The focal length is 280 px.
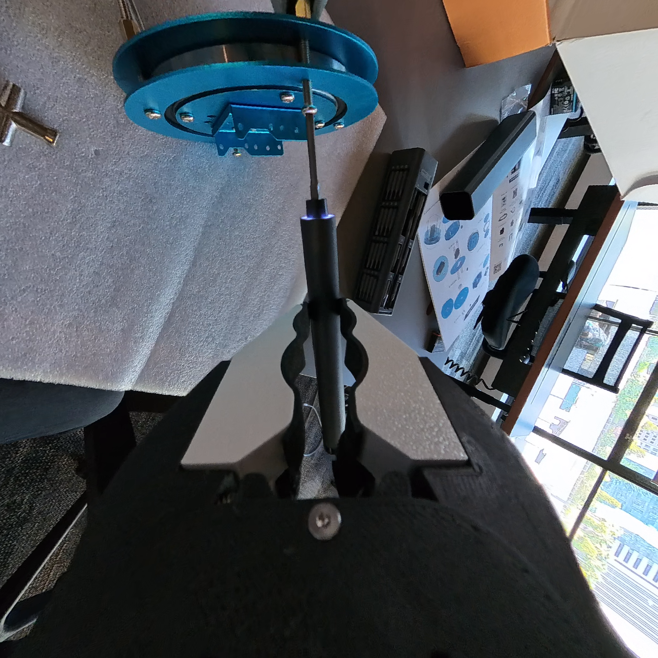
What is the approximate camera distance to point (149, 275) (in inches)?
7.26

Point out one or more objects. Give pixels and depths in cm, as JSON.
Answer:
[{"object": "screw", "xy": [308, 110], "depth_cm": 10.6}, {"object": "black electric screwdriver", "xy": [322, 285], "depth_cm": 13.2}]

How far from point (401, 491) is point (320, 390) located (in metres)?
0.107

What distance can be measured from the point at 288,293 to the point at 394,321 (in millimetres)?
203

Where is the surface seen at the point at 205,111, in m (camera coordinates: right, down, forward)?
(-0.057, -0.099, 0.126)

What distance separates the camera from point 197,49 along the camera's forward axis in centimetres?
9.2

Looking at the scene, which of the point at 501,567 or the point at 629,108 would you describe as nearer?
the point at 501,567

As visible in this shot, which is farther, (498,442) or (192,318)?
(192,318)

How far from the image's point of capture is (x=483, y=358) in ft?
9.668

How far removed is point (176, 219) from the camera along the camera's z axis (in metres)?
0.185

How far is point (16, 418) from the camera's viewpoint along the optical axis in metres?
0.291

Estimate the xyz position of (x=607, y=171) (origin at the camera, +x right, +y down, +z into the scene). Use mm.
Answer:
(2797, -1579, 2773)

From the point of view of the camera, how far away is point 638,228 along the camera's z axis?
2730 millimetres

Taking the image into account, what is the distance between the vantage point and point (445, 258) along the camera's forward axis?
0.430 meters

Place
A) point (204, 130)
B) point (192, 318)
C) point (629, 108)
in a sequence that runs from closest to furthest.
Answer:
point (204, 130) < point (192, 318) < point (629, 108)

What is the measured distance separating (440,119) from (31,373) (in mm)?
446

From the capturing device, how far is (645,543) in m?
2.129

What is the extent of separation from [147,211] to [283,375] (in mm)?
157
